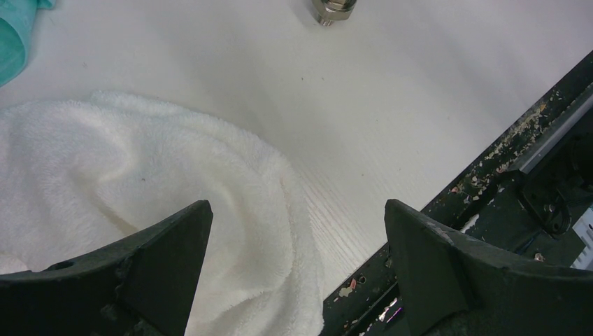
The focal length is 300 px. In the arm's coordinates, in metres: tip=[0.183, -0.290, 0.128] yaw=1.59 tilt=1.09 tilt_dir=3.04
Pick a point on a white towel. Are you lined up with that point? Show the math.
White towel: pixel (112, 159)
Where the gripper would land if lowered vertically: (278, 213)
Gap right in the picture ≈ -0.100 m
Gap up in the picture ≈ 0.030 m
Picture right, in the arm's axes = (cos(yaw), sin(yaw)) = (cos(1.59), sin(1.59)) = (-0.019, 1.000)
Picture up, in the arm's axes = (-sin(yaw), cos(yaw)) = (-1.000, -0.019)
Move = gap right × picture right + gap up × picture up = -0.100 × (-0.019, 1.000) + 0.030 × (-1.000, -0.019) = (-0.028, -0.101) m
New position = tip + move = (0.183, -0.290) + (-0.028, -0.101) = (0.155, -0.391) m
Distance to move = √((-0.028)² + (-0.101)²) = 0.105 m
Lined up (within 0.02 m)? 0.105 ≥ 0.02, so no
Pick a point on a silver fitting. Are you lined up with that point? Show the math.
Silver fitting: pixel (330, 14)
Where the gripper would land if lowered vertically: (278, 213)
Gap right in the picture ≈ 0.053 m
Gap up in the picture ≈ 0.186 m
Picture right, in the arm's axes = (cos(yaw), sin(yaw)) = (cos(1.59), sin(1.59)) = (-0.019, 1.000)
Picture up, in the arm's axes = (-sin(yaw), cos(yaw)) = (-1.000, -0.019)
Move = gap right × picture right + gap up × picture up = 0.053 × (-0.019, 1.000) + 0.186 × (-1.000, -0.019) = (-0.187, 0.049) m
New position = tip + move = (0.183, -0.290) + (-0.187, 0.049) = (-0.004, -0.241) m
Distance to move = √((-0.187)² + 0.049²) = 0.193 m
Lined up (within 0.02 m)? 0.193 ≥ 0.02, so no
